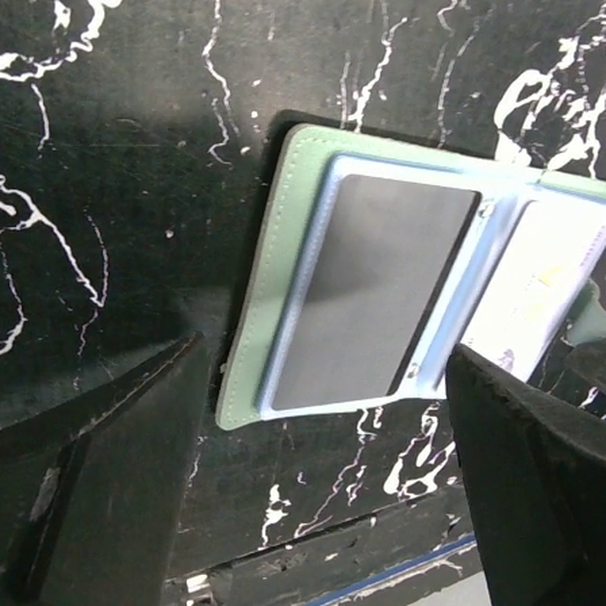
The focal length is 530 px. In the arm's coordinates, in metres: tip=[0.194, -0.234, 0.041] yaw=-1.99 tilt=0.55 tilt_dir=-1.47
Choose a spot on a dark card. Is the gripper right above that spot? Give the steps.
Dark card: at (375, 288)
Spot straight below the gripper: (296, 315)
Error right in the image: about 0.027 m
Error up in the image: about 0.003 m
Image right, in the arm's axes = (cos(yaw), sin(yaw)) = (cos(-1.99), sin(-1.99)) = (-0.407, -0.913)
Image up, in the arm's axes = (-sin(yaw), cos(yaw)) = (0.913, -0.407)
Move = error right * image right + error up * image up = 0.027 * (-0.407, -0.913) + 0.003 * (0.913, -0.407) = (-0.008, -0.026) m
Goal = tip + move = (0.194, -0.234) + (-0.008, -0.026) = (0.186, -0.260) m
Length of the move = sqrt((-0.008)^2 + (-0.026)^2) = 0.027 m
Lined up (within 0.02 m)? 0.027 >= 0.02, so no
